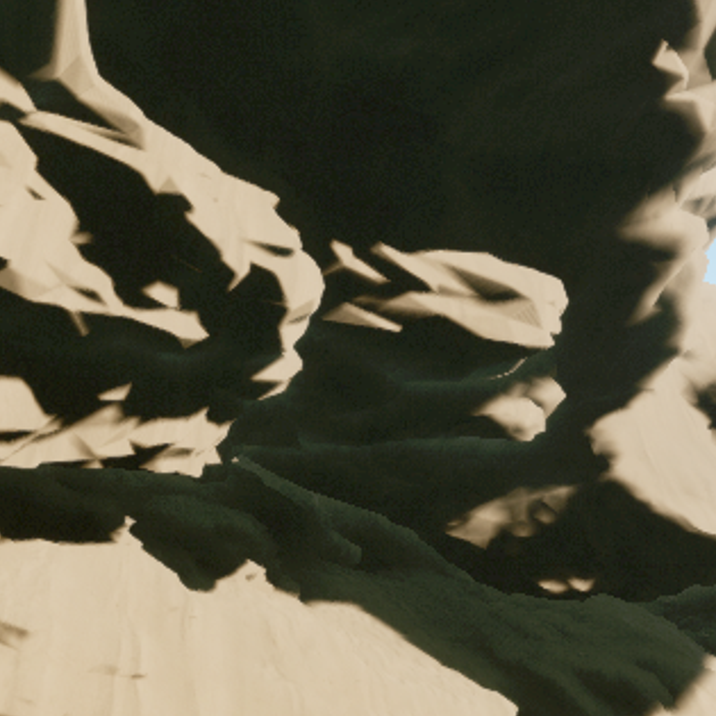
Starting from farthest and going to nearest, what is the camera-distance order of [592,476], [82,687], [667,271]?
[592,476] → [667,271] → [82,687]

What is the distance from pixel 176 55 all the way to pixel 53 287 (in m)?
7.41

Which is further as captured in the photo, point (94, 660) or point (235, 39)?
point (235, 39)

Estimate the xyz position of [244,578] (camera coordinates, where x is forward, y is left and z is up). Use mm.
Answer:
(20152, 3081, -5546)

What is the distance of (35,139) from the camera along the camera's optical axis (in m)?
11.6

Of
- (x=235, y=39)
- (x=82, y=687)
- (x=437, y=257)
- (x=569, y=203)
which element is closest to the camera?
(x=82, y=687)

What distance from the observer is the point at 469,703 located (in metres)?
20.5

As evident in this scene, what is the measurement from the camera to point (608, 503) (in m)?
24.8

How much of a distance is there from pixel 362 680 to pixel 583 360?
12.6 meters

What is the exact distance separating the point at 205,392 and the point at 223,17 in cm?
903

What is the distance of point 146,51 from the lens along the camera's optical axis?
14117mm

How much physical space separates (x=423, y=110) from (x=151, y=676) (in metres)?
15.2

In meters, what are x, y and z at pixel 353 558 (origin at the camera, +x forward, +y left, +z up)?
(50.82, 0.61, -12.46)

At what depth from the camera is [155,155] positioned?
1246 cm

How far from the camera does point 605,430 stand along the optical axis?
25872 mm

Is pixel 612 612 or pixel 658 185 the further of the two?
pixel 612 612

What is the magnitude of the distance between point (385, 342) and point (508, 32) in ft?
29.2

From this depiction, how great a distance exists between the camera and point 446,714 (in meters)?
19.8

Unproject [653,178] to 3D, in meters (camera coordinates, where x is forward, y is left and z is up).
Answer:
(22.07, -8.70, 5.49)

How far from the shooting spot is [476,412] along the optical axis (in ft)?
73.6

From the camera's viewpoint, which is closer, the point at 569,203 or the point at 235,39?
the point at 235,39

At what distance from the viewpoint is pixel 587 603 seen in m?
31.8

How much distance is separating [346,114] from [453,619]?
17.0 m
